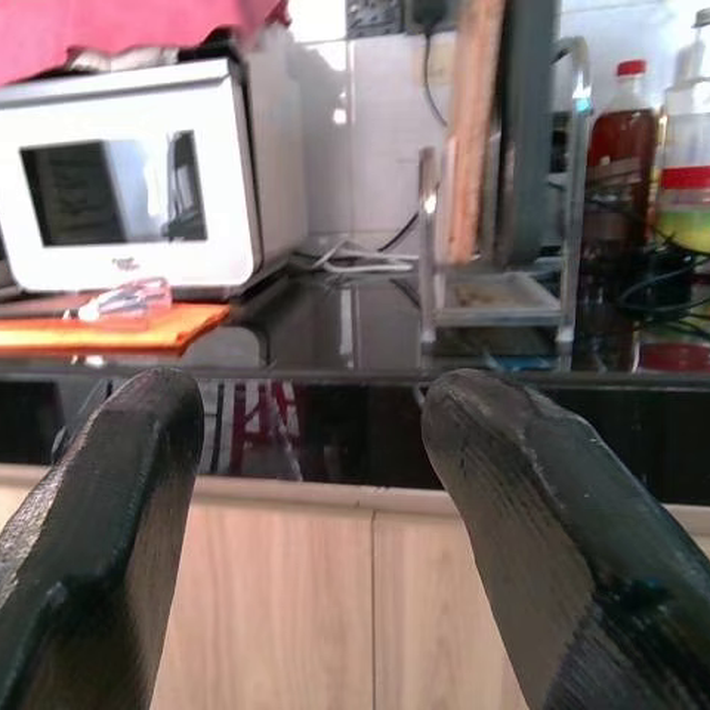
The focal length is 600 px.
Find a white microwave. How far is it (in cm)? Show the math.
Position in the image: (215, 122)
Opposite edges: (129, 71), (171, 284)
Apparent size = sqrt((171 - 129)^2 + (284 - 71)^2) = 217 px
Real size ≈ 22.1 cm
Distance from the camera = focal length * real size / apparent size = 600 * 22.1 / 217 = 61.1 cm
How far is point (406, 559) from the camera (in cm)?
48.2
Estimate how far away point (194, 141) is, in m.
0.608
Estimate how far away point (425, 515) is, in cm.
46.4
